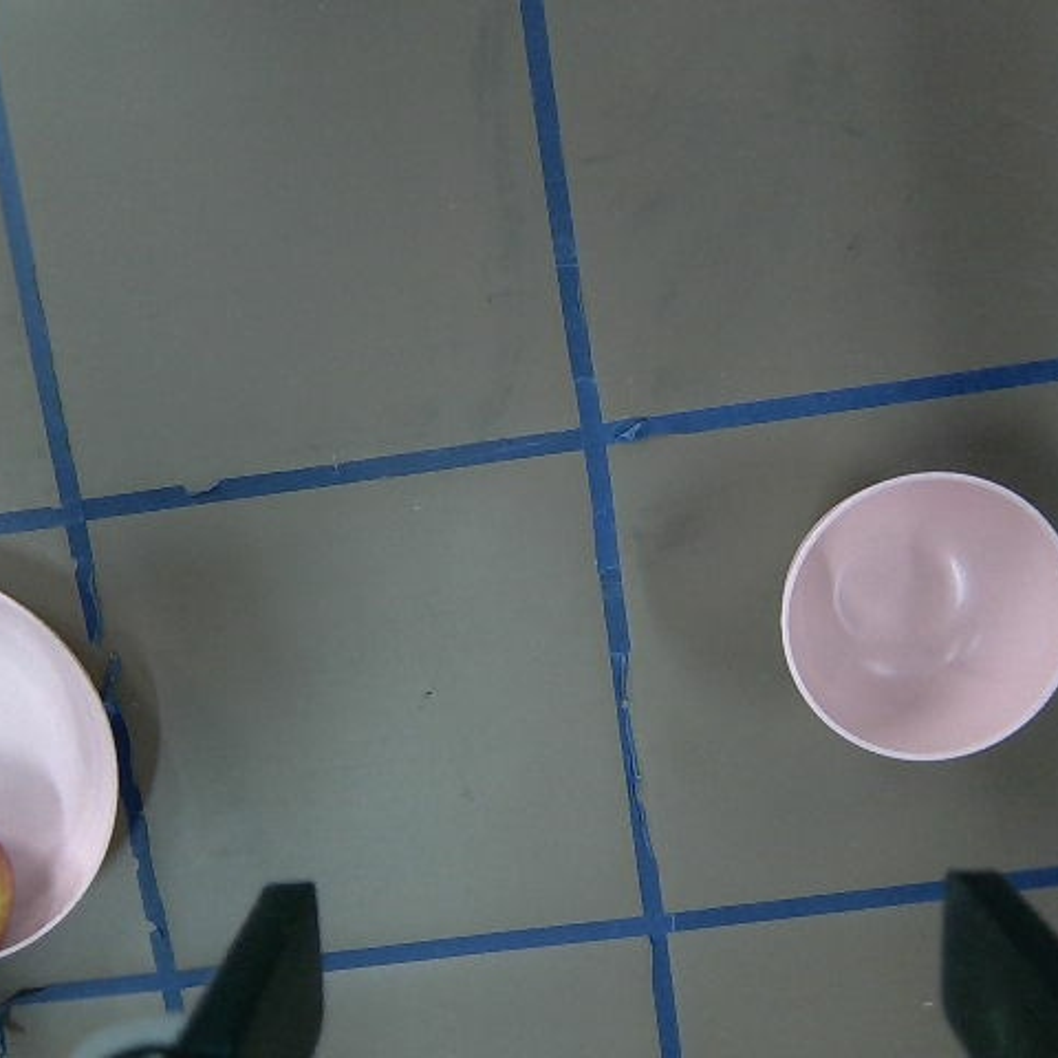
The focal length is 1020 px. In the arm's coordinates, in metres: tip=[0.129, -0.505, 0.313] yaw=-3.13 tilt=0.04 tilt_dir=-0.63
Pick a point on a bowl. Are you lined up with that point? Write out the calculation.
Bowl: at (929, 618)
Spot straight below the gripper: (601, 603)
Offset right in the image ≈ 0.146 m
Offset up in the image ≈ -0.008 m
Image right, in the arm's axes = (cos(yaw), sin(yaw)) = (cos(-3.13), sin(-3.13)) = (-1.000, -0.012)
Image up, in the arm's axes = (-sin(yaw), cos(yaw)) = (0.012, -1.000)
Move = offset right × image right + offset up × image up = 0.146 × (-1.000, -0.012) + (-0.008) × (0.012, -1.000) = (-0.146, 0.006) m
Target = tip + move = (0.129, -0.505) + (-0.146, 0.006) = (-0.017, -0.499) m
Distance to move = √((-0.146)² + 0.006²) = 0.146 m
Lined up (within 0.02 m)? 0.146 ≥ 0.02, so no
